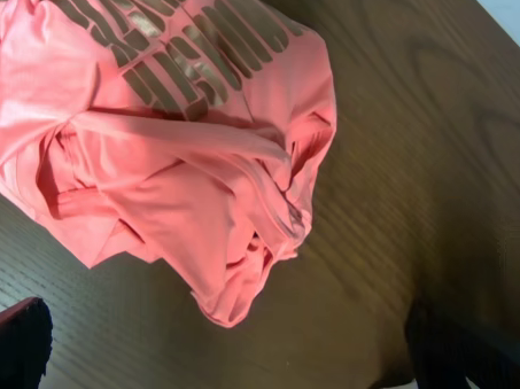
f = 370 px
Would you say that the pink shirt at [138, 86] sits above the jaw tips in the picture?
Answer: Yes.
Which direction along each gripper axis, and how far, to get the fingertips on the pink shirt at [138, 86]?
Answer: You'd move 5.8 centimetres left, 1.7 centimetres up and 19.6 centimetres forward.
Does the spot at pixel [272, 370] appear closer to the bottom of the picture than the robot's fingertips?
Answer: Yes.
